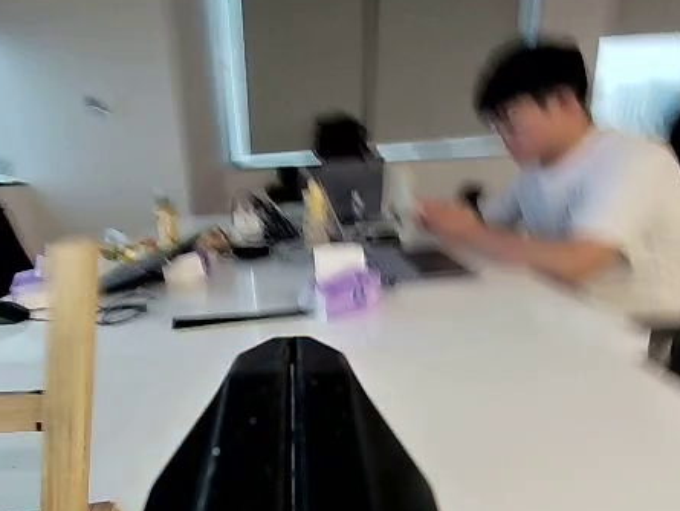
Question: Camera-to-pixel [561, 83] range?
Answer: Approximately 114.8cm.

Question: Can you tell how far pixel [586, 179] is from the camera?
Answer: About 111.4cm.

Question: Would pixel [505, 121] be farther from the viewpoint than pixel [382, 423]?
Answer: Yes

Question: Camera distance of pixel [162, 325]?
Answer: About 77.0cm.

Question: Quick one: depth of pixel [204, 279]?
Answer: I'd say 105.9cm.

